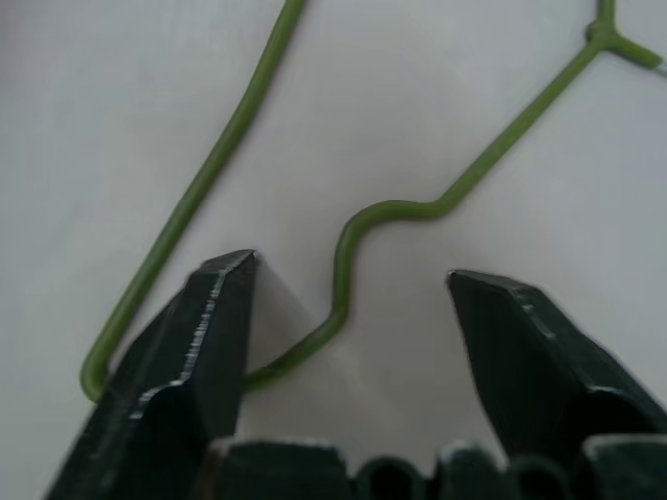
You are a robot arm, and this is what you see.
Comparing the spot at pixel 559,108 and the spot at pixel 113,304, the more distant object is the spot at pixel 559,108.
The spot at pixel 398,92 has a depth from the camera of 0.119m.
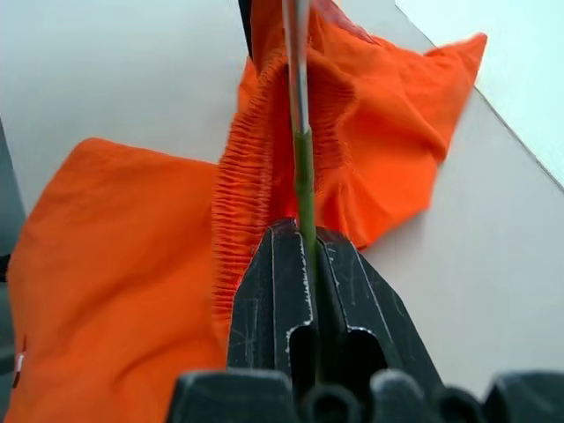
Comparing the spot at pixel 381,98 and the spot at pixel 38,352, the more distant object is the spot at pixel 381,98.
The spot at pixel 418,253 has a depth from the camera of 0.230m.
